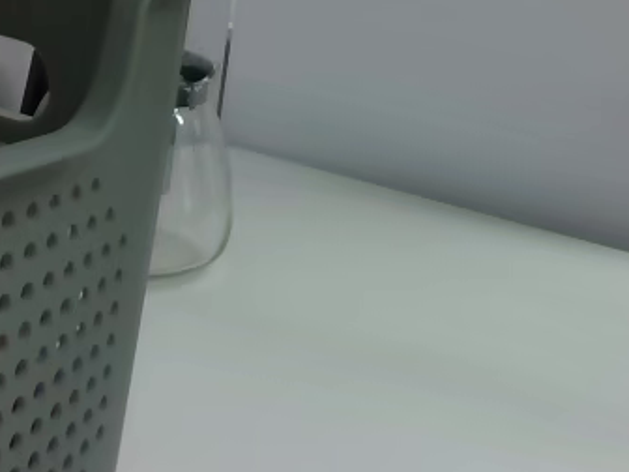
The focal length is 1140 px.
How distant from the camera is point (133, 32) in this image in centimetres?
27.7

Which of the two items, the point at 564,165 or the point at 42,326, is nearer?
the point at 42,326

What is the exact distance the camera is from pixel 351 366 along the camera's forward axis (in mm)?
549

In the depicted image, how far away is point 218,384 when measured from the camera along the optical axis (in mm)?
505

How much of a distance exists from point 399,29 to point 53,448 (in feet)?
2.02

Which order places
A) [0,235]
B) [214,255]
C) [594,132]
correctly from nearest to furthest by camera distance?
[0,235] → [214,255] → [594,132]

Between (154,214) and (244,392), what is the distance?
18.4 centimetres

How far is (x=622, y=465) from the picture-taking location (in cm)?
49.6

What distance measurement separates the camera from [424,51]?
87.0 cm

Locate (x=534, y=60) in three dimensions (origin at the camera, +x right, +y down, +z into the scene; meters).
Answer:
(0.161, -0.128, 0.849)

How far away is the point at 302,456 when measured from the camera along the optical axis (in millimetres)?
456

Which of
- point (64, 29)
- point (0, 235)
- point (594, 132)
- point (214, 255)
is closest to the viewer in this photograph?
point (0, 235)

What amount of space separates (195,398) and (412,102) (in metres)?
0.45

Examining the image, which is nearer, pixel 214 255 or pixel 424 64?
pixel 214 255

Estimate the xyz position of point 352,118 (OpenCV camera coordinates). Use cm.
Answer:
(3.0, -9.2, 90.0)

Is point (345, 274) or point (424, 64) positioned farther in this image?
point (424, 64)

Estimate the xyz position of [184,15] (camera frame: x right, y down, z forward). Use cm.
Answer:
(-3.6, -6.0, 31.7)

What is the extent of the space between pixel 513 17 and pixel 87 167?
0.61 meters

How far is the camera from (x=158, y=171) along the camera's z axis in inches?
13.00

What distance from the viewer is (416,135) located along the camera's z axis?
88.9cm

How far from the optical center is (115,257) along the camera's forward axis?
316 millimetres

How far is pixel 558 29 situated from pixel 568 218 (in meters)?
0.14

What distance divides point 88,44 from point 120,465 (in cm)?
16.0
